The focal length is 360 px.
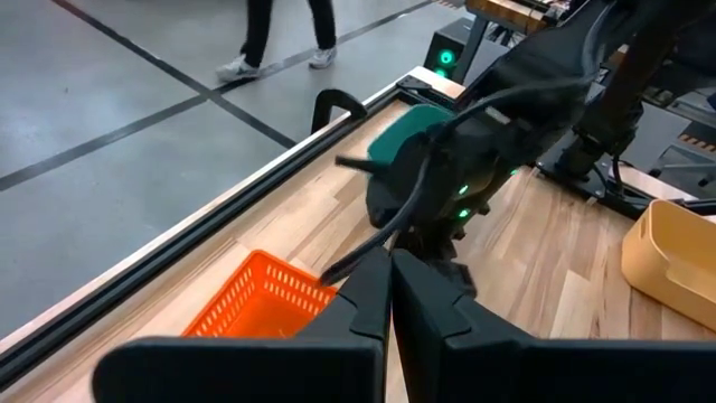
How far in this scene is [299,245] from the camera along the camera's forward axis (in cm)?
47.3

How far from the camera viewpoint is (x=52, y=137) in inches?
66.71

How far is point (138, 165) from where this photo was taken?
1.67 m

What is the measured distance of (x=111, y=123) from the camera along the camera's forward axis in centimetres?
183.2

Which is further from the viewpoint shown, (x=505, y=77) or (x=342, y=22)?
(x=342, y=22)

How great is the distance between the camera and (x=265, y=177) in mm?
525

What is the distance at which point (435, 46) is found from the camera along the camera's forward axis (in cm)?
222.2

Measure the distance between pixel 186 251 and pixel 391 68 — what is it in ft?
9.00

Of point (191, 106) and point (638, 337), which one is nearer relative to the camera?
point (638, 337)

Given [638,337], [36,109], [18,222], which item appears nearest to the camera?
[638,337]

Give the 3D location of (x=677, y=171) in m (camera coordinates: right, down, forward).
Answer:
(2.220, -0.228, 2.506)

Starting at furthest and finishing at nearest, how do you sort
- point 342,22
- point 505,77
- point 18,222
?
point 342,22
point 18,222
point 505,77

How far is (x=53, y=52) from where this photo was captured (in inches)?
85.45

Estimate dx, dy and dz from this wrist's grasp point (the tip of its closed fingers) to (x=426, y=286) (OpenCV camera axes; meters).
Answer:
(0.004, -0.001, -0.031)

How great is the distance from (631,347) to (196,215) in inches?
19.37

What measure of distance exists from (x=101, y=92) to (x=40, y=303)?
1.31 m

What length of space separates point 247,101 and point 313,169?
1.83 m

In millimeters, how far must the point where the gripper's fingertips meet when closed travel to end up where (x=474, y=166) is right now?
199

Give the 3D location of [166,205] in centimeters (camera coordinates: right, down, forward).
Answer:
(-83.2, 0.4, 154.5)

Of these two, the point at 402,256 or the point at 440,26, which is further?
the point at 440,26

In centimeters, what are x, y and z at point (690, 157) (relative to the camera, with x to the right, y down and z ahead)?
(244.4, -34.8, 264.9)

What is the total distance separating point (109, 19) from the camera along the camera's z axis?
8.430 ft

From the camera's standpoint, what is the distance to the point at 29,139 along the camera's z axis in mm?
1657

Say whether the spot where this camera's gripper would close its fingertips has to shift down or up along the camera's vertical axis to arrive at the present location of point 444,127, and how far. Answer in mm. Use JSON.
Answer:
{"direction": "up", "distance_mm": 78}

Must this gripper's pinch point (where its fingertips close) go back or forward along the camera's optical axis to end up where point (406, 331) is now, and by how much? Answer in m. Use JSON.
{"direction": "back", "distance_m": 0.027}

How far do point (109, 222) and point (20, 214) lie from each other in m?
0.32

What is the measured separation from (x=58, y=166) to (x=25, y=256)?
19.10 inches
